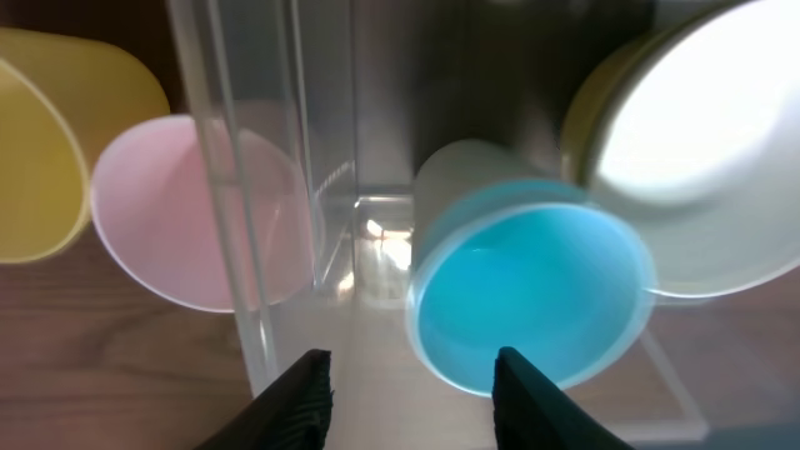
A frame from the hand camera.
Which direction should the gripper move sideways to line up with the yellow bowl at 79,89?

Left.

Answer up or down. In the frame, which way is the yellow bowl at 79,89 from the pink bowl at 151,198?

Up.

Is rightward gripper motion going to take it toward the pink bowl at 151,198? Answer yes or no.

No.

